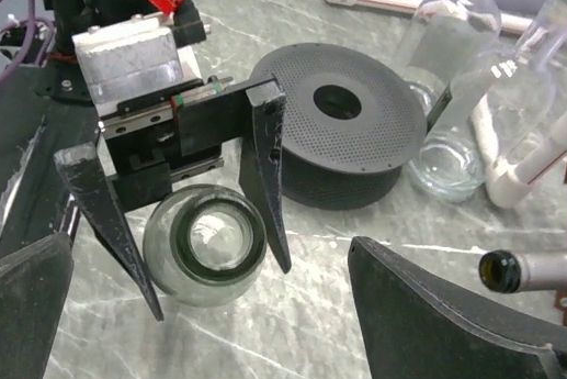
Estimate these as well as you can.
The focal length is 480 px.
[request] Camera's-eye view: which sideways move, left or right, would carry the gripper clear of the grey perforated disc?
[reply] left
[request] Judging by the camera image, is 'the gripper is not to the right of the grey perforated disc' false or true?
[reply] true
